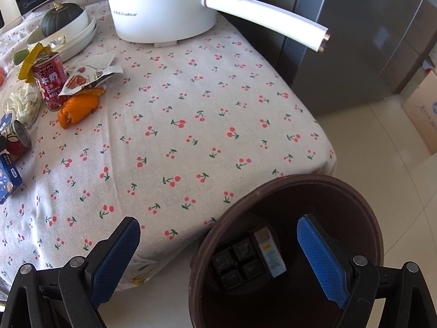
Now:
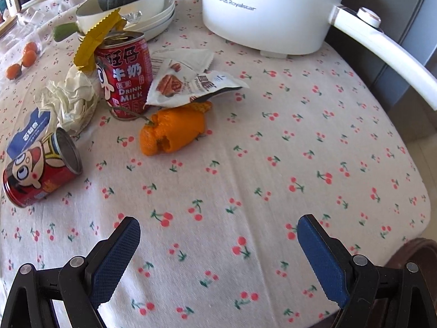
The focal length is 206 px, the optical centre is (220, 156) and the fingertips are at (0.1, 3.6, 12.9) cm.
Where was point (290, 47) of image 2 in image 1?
[173, 35]
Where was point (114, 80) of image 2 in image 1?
[43, 85]
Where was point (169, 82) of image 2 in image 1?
[74, 80]
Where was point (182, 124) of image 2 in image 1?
[78, 104]
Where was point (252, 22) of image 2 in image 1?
[139, 24]
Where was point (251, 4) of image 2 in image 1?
[133, 12]
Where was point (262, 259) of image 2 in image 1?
[116, 181]
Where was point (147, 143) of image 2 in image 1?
[60, 118]
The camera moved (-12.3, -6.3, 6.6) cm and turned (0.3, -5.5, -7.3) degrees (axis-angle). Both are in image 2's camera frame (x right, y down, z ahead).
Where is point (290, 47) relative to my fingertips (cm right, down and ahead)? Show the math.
Match in image 1: (173, 35)
Lens distortion: too large to triangulate
Depth ≈ 24.7 cm
Right of the camera ≈ 9.9 cm
Down from the camera ≈ -15.3 cm
From the fingertips = (right, down, depth) - fingertips = (9.9, -15.3, 24.7) - (0.1, 3.6, 12.9) = (9.8, -18.9, 11.8) cm
Between the fingers? no
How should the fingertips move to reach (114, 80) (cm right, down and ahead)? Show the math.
Match in image 1: (43, 85)
Lens distortion: too large to triangulate
Depth ≈ 15.5 cm
Right of the camera ≈ -9.3 cm
Down from the camera ≈ -6.7 cm
From the fingertips = (right, down, depth) - fingertips = (-9.3, -6.7, 15.5) - (0.1, 3.6, 12.9) = (-9.4, -10.3, 2.6) cm
Between the fingers? no
